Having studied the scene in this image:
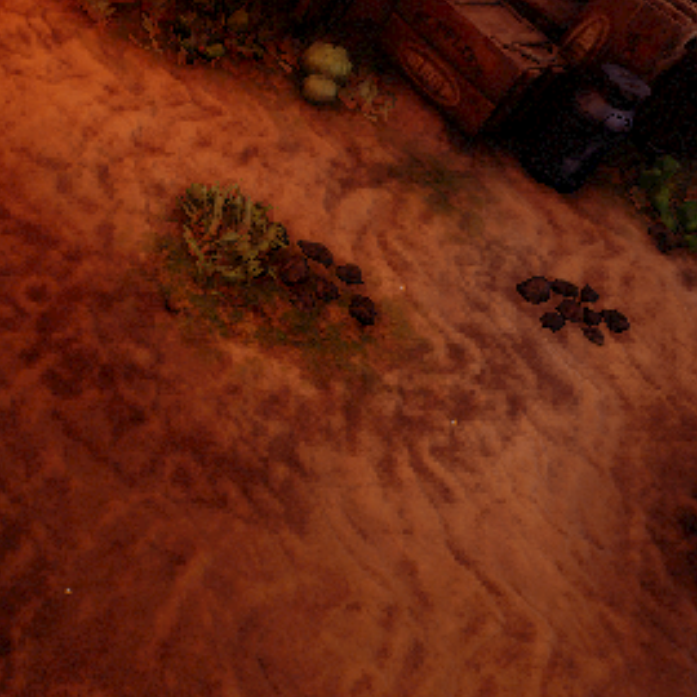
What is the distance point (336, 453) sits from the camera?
3.56m

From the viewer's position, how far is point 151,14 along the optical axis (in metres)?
5.09

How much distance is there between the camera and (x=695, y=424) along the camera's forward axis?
495 centimetres

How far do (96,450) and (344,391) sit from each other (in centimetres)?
123

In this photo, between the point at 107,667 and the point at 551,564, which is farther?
the point at 551,564

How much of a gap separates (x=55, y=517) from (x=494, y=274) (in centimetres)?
307

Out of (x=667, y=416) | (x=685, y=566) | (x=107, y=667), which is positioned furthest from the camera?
(x=667, y=416)

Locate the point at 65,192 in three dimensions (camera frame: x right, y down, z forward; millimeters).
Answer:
(-1364, -757, 3766)

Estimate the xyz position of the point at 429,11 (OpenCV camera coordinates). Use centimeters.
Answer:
(50, -230, 582)

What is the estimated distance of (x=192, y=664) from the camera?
8.75 ft

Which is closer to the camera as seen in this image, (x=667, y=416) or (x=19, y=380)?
(x=19, y=380)

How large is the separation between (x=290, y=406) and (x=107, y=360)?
818 mm

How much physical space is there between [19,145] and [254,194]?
126 cm

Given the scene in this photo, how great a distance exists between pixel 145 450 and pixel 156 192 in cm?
156

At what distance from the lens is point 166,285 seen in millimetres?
3673

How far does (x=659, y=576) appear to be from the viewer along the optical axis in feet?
13.2

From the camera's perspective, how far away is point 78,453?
115 inches

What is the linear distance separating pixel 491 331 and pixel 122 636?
2.66m

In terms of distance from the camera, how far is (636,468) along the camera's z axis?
14.6 ft

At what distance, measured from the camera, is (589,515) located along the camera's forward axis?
13.4 ft

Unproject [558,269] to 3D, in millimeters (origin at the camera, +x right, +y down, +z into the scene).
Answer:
(1186, -483, 5331)

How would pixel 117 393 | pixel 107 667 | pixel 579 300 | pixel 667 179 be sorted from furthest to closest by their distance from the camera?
pixel 667 179
pixel 579 300
pixel 117 393
pixel 107 667

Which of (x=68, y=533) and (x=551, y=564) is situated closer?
(x=68, y=533)
